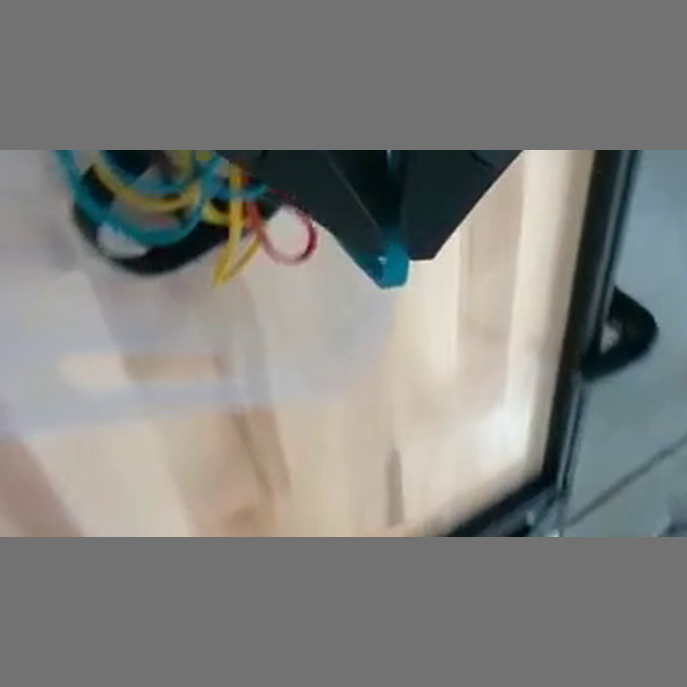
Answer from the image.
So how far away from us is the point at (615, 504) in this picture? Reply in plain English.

309.4 cm or so.

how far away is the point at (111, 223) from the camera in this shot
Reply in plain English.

The point at (111, 223) sits about 20.8 cm away.

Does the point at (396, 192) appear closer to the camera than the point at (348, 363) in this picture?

Yes.

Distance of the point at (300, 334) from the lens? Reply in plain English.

Looks like 33.5 cm.

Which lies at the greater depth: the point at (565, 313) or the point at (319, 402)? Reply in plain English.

The point at (565, 313) is deeper.

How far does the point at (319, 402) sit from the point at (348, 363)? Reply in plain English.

~2.7 cm

